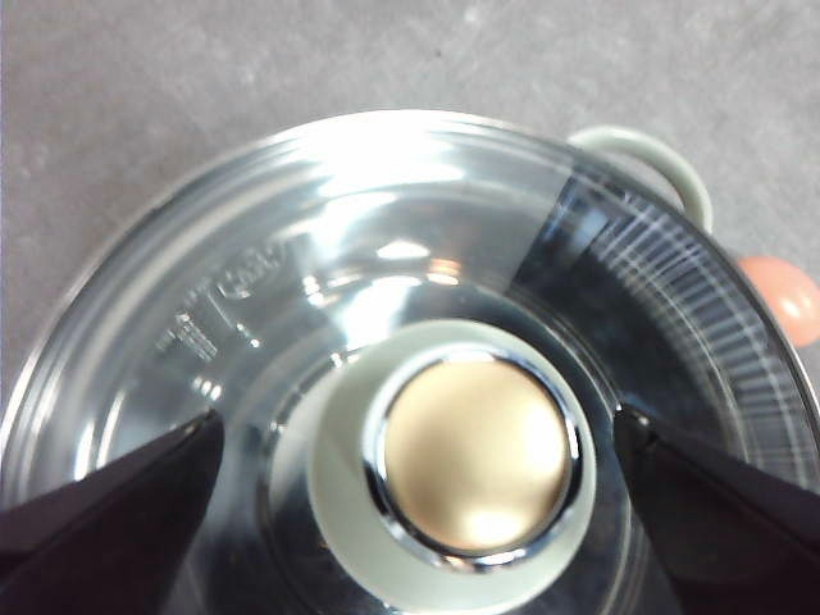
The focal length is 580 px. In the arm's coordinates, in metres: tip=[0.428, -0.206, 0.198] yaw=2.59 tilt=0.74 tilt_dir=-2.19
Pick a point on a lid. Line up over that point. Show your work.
Lid: at (354, 229)
Spot straight below the gripper: (419, 425)
Gap right in the image: about -0.020 m
Gap up in the image: about 0.084 m
Image right, in the arm's axes = (cos(yaw), sin(yaw)) = (cos(2.59), sin(2.59)) = (-0.852, 0.524)
Image up, in the arm's axes = (-sin(yaw), cos(yaw)) = (-0.524, -0.852)
Move = gap right * image right + gap up * image up = -0.020 * (-0.852, 0.524) + 0.084 * (-0.524, -0.852) = (-0.027, -0.082) m
New position = tip + move = (0.428, -0.206) + (-0.027, -0.082) = (0.401, -0.288) m
Length of the move = sqrt((-0.027)^2 + (-0.082)^2) = 0.086 m
Already lined up (within 0.02 m)? 0.086 >= 0.02, so no
